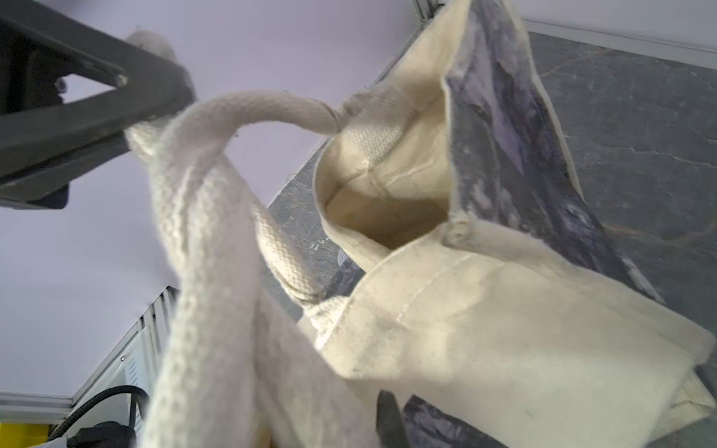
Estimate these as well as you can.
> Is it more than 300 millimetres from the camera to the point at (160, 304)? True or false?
true
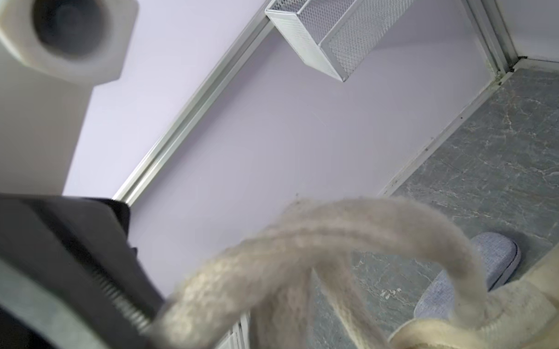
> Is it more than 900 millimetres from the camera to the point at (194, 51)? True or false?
false
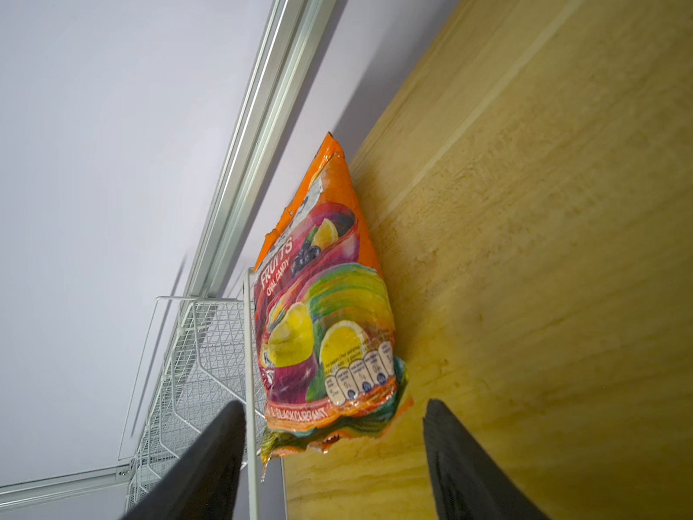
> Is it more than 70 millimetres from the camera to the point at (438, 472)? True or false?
true
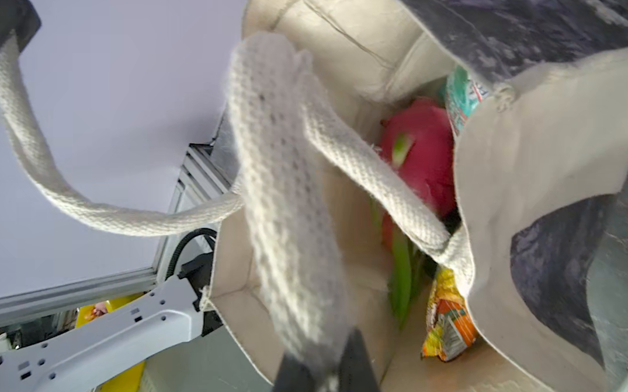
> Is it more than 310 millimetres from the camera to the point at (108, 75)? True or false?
true
